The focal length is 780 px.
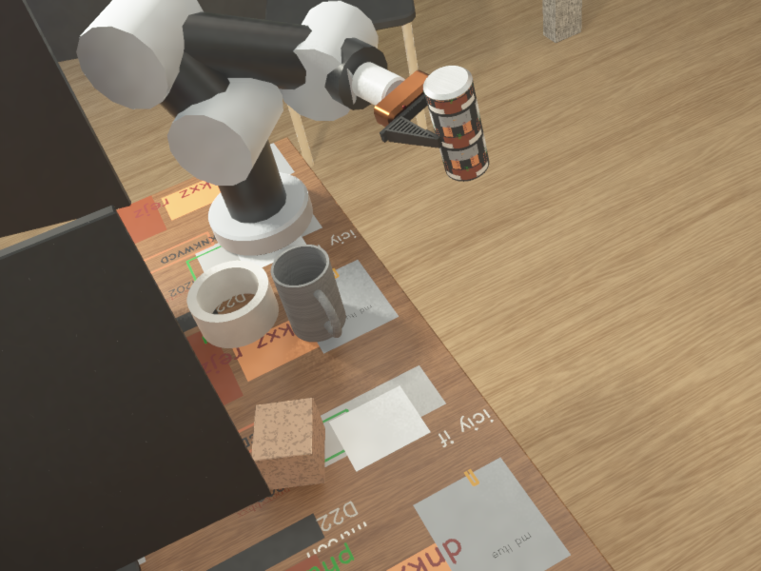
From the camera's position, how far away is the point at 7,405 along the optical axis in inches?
18.70

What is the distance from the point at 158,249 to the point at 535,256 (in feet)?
4.09

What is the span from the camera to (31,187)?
0.89m

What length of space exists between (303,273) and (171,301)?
0.652ft

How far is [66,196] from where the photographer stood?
0.90 meters

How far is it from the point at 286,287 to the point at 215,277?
14.7 centimetres

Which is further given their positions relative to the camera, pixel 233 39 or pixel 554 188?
pixel 554 188

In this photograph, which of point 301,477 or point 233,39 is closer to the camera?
point 301,477

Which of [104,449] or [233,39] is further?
[233,39]

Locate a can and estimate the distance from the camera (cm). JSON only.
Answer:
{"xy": [457, 122], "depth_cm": 83.4}

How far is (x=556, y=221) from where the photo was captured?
2162 mm

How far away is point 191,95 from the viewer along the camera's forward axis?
891 mm

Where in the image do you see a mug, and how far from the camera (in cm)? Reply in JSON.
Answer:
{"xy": [311, 295], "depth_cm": 85.2}

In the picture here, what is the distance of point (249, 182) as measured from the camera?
973 mm

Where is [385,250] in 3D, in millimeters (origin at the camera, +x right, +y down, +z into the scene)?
(15, -98, 2197)

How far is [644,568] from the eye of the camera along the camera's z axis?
4.865 feet

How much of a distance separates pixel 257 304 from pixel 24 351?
44.9cm

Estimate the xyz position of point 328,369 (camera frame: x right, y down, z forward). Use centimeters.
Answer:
(-5.9, 9.5, 87.7)

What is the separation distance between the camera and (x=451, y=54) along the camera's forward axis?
2842mm
